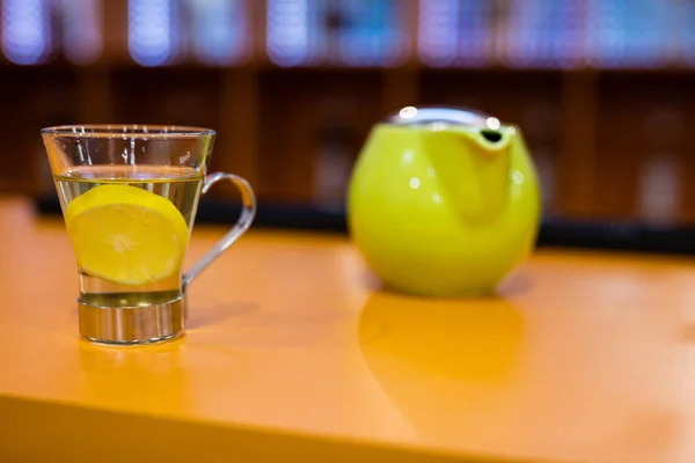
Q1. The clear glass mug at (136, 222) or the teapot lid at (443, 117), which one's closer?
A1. The clear glass mug.

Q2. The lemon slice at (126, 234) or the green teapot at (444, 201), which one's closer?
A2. The lemon slice.

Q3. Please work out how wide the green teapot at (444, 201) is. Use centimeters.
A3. ~11.8cm.

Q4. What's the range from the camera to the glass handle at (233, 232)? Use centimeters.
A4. ~63.6cm.

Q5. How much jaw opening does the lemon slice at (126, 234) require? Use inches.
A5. ~2.4in.

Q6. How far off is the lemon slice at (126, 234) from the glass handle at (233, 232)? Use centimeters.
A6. ~6.9cm.

